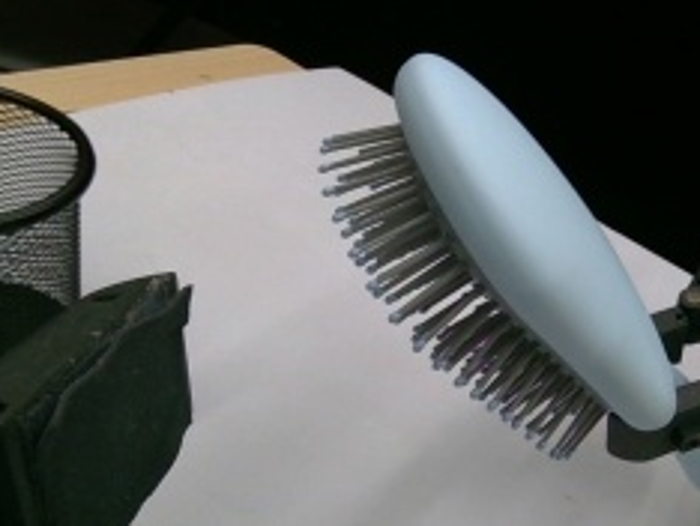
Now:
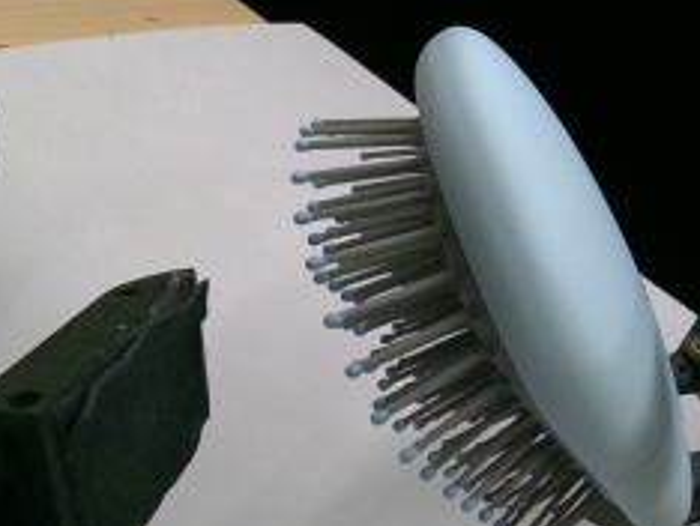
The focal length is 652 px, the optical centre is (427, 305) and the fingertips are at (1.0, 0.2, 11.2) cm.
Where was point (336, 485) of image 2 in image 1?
[399, 459]
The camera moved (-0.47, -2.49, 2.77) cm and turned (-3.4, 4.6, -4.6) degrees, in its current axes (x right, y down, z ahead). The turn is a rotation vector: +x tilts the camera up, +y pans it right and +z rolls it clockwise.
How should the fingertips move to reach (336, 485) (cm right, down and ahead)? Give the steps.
In image 1: (399, 459)
Lens distortion: small
With the camera's turn undone = (399, 459) rotated by (3.4, -4.6, 4.6) degrees = (336, 415)
Shift in y = 415 − 485 = -70 px
Pixels from centre = 415 − 305 = 110 px
Depth = (focal length × move down − pixels from centre × move ahead) ÷ shift = (652 × (-2.49) − 110 × 2.77) ÷ (-70) = (-1623.48 − 304.7) ÷ (-70) = -1928.18 ÷ (-70) = 27.5 cm
Right of the camera = (x − centre x) × depth ÷ focal length = (336 − 427) × 27.5 ÷ 652 = -3.8 cm
Down from the camera = (y − centre y) × depth ÷ focal length = (485 − 305) × 27.5 ÷ 652 = 7.6 cm
Offset = (right, down, depth) − fingertips = (-3.8, 7.6, 27.5) − (1.0, 0.2, 11.2) = (-4.8, 7.4, 16.3) cm
Between the fingers? no
